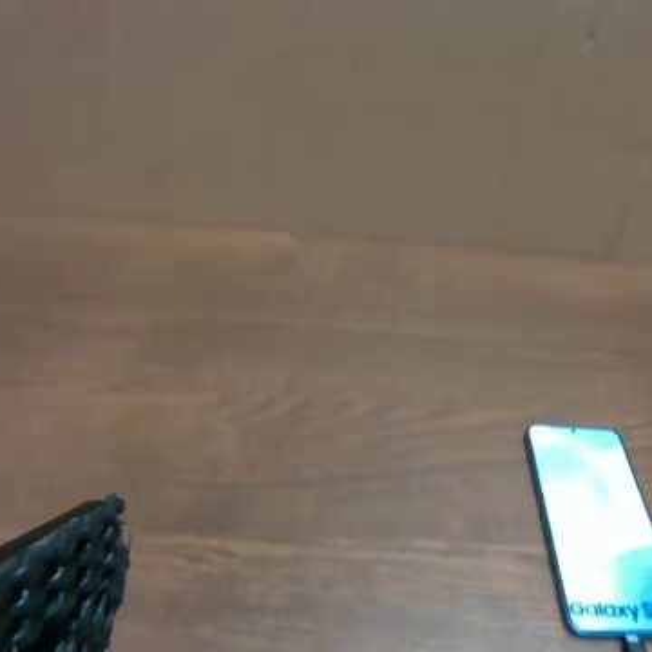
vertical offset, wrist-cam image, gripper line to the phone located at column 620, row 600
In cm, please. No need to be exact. 23 cm down
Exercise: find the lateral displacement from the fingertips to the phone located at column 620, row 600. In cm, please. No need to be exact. 13 cm to the right
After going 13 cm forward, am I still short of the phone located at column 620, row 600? Yep
